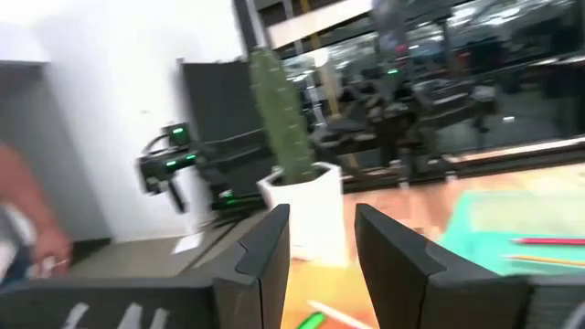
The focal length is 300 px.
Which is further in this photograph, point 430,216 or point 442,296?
point 430,216

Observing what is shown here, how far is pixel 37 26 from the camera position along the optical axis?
2.871 meters

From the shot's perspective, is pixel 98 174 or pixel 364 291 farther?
pixel 98 174

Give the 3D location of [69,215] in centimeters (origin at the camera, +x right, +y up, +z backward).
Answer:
(-277.9, -60.4, -355.0)

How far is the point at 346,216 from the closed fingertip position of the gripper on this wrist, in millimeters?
552

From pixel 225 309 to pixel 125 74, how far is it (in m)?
3.355

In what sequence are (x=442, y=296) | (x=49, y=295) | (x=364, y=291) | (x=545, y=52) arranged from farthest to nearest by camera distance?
(x=545, y=52) → (x=364, y=291) → (x=442, y=296) → (x=49, y=295)

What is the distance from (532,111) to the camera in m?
3.210

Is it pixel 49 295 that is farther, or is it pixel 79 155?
pixel 79 155

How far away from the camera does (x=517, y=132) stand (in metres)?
3.308

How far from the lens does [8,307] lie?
35 millimetres

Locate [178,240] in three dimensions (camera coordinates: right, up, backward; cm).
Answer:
(-127.5, -80.1, -313.6)

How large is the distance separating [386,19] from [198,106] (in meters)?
2.306

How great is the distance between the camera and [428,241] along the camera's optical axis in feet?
0.244

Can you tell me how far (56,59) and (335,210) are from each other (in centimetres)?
364.9

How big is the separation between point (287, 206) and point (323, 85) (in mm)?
3946

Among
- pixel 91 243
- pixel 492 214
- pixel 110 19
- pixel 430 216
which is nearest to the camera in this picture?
pixel 492 214

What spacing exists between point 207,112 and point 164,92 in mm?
454

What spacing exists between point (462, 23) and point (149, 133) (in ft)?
11.747

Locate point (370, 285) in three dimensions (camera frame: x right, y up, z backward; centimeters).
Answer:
(2.2, -3.7, -9.0)

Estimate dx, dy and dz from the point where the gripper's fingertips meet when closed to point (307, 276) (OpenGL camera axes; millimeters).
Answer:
(3, -156, -356)

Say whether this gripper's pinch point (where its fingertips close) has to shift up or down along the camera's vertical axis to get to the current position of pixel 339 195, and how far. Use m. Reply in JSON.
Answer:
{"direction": "down", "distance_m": 0.035}

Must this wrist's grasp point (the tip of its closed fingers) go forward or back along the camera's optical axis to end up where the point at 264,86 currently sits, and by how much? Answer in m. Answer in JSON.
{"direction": "forward", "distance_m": 0.370}

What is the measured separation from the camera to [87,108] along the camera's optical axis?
302.2 cm

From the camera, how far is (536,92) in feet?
10.364

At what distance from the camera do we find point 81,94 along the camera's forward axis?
9.801ft

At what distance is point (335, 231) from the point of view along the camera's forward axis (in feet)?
1.739
